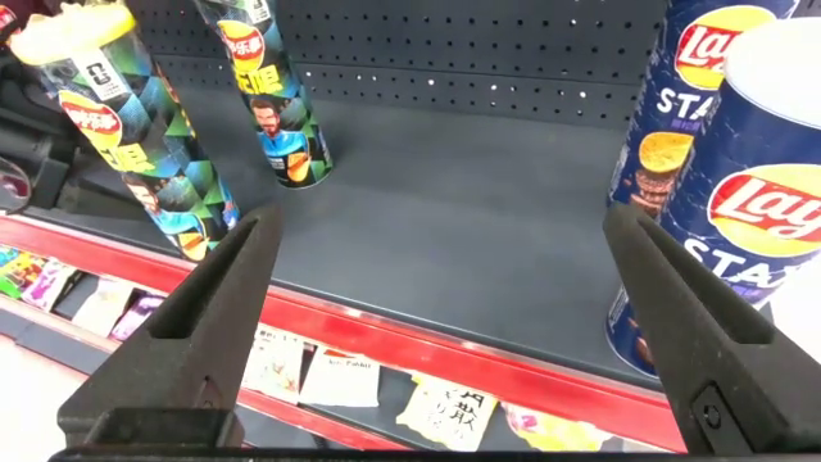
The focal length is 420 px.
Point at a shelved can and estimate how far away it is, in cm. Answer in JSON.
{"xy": [118, 100], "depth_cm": 25.8}
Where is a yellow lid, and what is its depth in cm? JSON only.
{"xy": [55, 37], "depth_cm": 23.2}
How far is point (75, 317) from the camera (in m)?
0.90
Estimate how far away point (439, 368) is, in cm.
32.6
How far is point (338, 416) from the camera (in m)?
0.70
